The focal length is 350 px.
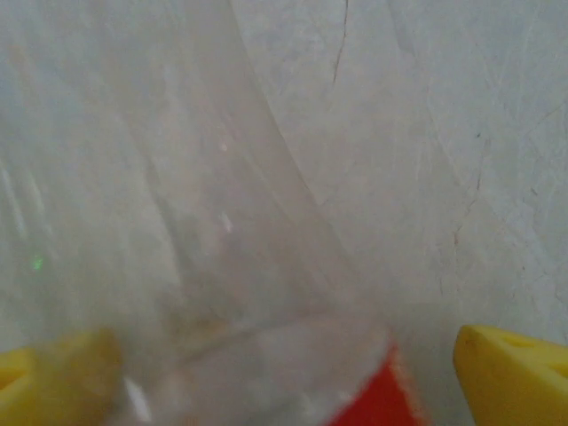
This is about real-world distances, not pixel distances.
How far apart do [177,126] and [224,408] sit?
83 millimetres

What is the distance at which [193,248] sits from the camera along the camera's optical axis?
0.334 feet

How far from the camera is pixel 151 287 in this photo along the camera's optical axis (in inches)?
3.93

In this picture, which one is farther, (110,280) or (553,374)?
(110,280)

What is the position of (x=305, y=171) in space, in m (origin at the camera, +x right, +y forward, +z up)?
(0.008, 0.106, 0.013)

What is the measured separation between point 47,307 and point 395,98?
12.1 cm

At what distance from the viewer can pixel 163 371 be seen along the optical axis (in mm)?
98

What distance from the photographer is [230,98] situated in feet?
0.351

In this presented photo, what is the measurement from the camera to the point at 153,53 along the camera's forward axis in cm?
10.7

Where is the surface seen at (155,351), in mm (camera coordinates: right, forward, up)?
(-35, 99, -39)

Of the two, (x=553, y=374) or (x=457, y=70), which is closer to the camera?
(x=553, y=374)

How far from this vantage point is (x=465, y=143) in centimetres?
10.9

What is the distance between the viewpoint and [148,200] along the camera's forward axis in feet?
0.337

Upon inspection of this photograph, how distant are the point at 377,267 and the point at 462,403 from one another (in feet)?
0.153

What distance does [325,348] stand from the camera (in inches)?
3.93

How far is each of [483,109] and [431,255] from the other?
5.0 cm
